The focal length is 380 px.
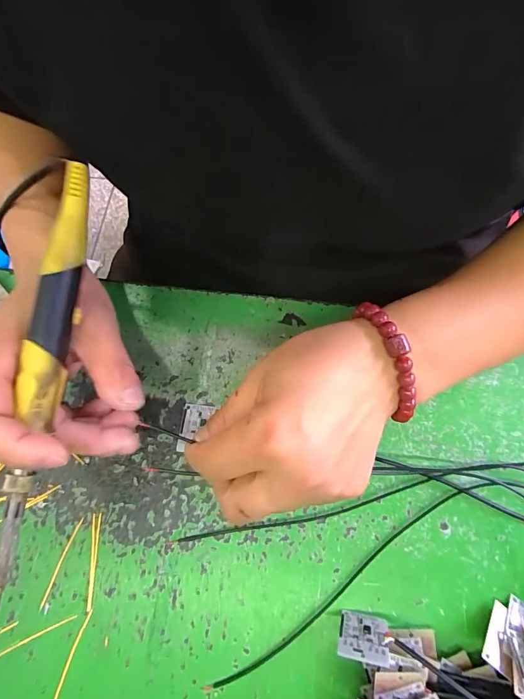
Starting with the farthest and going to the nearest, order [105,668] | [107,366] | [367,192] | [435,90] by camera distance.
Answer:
[105,668] > [107,366] > [367,192] > [435,90]

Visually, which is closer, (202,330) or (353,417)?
(353,417)

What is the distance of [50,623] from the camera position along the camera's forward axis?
0.22m

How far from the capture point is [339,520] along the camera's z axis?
0.761 ft

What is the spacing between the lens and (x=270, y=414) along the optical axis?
0.16m

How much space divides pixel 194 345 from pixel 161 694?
207 millimetres

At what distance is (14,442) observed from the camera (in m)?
0.16

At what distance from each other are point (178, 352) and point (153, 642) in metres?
0.18

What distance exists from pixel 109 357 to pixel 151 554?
0.418ft

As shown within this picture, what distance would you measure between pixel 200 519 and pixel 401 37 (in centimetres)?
24.9

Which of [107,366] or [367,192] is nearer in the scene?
[367,192]

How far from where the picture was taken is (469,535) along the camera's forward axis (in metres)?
0.23

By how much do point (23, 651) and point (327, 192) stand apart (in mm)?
304

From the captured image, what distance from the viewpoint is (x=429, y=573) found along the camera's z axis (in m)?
0.22

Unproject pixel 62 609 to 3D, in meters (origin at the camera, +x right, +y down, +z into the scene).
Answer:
(-0.119, 0.156, 0.224)

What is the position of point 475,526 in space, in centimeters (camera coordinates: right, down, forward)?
(12.8, 10.7, 22.6)

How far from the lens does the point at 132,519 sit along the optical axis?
238 mm

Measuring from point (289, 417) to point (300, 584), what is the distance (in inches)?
4.94

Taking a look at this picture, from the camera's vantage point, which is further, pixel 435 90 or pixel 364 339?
pixel 364 339

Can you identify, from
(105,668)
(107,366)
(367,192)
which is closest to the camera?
(367,192)

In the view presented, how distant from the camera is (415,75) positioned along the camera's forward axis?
131 millimetres

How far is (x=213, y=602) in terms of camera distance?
22.1 cm

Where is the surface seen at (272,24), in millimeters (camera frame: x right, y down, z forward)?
(4, -109, 131)
